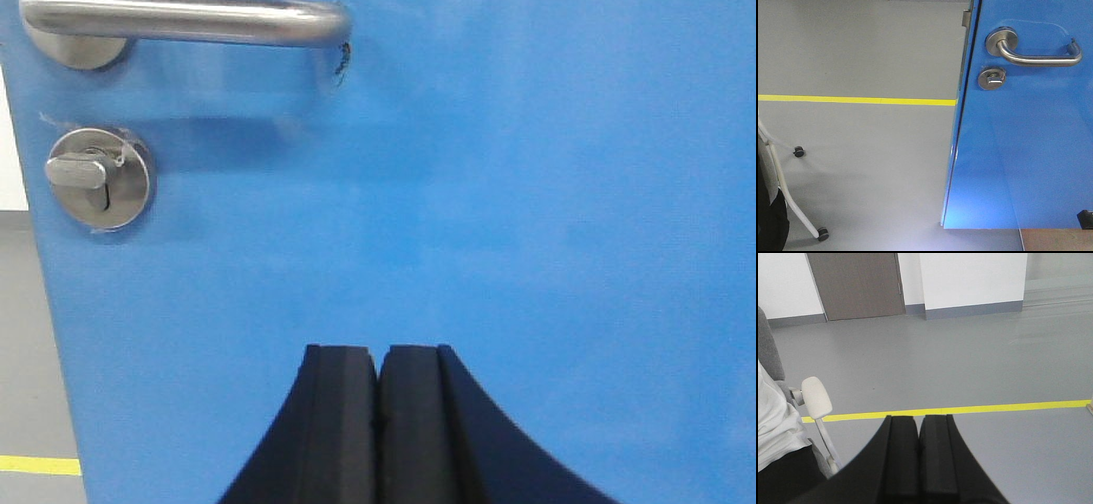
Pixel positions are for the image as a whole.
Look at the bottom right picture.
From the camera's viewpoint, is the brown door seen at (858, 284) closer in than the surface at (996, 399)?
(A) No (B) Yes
A
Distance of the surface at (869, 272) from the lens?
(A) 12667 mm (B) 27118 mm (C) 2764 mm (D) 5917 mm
C
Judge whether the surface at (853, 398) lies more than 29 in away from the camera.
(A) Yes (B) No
A
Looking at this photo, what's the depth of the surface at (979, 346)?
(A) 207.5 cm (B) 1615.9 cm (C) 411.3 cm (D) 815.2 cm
A
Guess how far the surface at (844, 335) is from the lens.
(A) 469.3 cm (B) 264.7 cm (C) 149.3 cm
B
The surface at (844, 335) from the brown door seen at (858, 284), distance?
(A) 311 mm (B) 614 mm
B
